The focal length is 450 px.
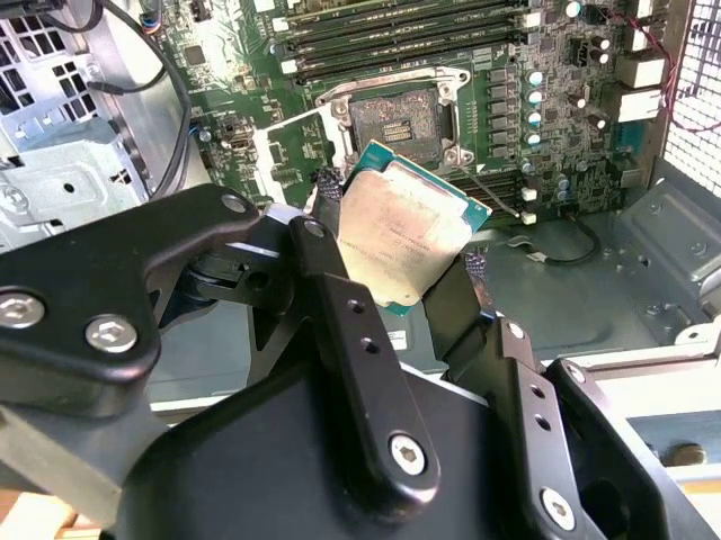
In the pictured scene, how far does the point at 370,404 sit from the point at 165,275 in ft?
0.149

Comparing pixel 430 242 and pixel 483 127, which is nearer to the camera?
pixel 430 242

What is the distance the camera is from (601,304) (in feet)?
0.879

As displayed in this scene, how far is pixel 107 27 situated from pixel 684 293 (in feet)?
1.251

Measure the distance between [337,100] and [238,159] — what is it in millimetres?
86

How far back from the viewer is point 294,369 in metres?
0.076

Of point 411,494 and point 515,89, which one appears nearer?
point 411,494

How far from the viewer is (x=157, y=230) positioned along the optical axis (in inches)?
3.28

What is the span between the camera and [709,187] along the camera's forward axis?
242 mm

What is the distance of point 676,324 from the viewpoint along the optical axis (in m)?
0.228

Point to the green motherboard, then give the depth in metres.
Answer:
(541, 125), 0.306 metres

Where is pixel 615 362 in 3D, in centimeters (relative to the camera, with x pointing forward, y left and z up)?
(22.8, -13.2, -4.9)

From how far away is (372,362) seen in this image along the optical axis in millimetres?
74

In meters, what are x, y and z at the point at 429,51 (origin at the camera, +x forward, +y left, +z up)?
(0.279, -0.045, 0.136)

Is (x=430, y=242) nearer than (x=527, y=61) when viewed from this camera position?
Yes

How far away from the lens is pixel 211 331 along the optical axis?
31.7cm

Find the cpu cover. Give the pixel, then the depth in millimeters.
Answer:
(335,129), 303 millimeters

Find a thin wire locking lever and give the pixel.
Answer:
(496, 195)

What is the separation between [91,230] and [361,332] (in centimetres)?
4.9

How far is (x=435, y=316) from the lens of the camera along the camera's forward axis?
0.478 feet
